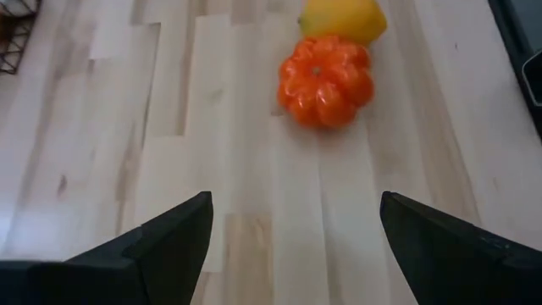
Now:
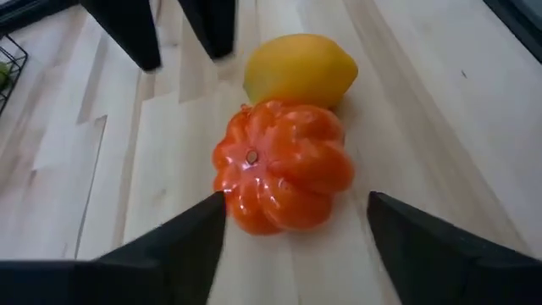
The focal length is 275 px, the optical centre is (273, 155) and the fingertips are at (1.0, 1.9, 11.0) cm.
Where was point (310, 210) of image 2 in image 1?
[344, 113]
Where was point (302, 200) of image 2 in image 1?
[342, 103]
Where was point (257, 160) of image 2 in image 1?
[318, 73]
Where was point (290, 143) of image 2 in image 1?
[342, 65]
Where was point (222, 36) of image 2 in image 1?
out of view
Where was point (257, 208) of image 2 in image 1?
[311, 105]
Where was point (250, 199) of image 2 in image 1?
[307, 99]
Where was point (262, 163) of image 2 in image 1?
[322, 76]
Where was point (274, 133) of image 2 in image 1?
[333, 57]
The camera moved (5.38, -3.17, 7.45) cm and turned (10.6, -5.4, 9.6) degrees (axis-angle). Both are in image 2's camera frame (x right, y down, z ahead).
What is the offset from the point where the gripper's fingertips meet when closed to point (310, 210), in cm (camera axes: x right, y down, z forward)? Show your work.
In image 1: (344, 113)
Lens distortion: small
Corrected for the turn = (344, 113) rotated by (-10.6, 5.4, -9.6) degrees = (367, 150)
Parallax in y = 150 - 210 = -60 px
Pixels from centre = 150 - 155 = -5 px
Depth = (focal length * move down - pixels from centre * move ahead) / parallax = (275 * (-3.17) - (-5) * 7.45) / (-60) = (-871.75 - (-37.25)) / (-60) = -834.5 / (-60) = 13.9 cm
Right of the camera = (x - centre x) * depth / focal length = (310 - 273) * 13.9 / 275 = 1.9 cm
Down from the camera = (y - centre y) * depth / focal length = (210 - 155) * 13.9 / 275 = 2.8 cm
Offset = (right, down, depth) - fingertips = (1.9, 2.8, 13.9) - (1.0, 1.9, 11.0) = (0.9, 0.9, 2.9) cm
Between the fingers? no
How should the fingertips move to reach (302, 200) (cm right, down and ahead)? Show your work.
In image 1: (342, 103)
Lens distortion: small
Corrected for the turn = (342, 103) rotated by (-10.6, 5.4, -9.6) degrees = (363, 141)
Parallax in x = 363 - 302 = 61 px
Pixels from centre = 363 - 273 = 90 px
Depth = (focal length * move right - pixels from centre * move ahead) / parallax = (275 * 5.38 - 90 * 7.45) / 61 = (1479.5 - 670.5) / 61 = 809 / 61 = 13.3 cm
Right of the camera = (x - centre x) * depth / focal length = (302 - 273) * 13.3 / 275 = 1.4 cm
Down from the camera = (y - centre y) * depth / focal length = (200 - 155) * 13.3 / 275 = 2.2 cm
Offset = (right, down, depth) - fingertips = (1.4, 2.2, 13.3) - (1.0, 1.9, 11.0) = (0.4, 0.3, 2.3) cm
Between the fingers? no
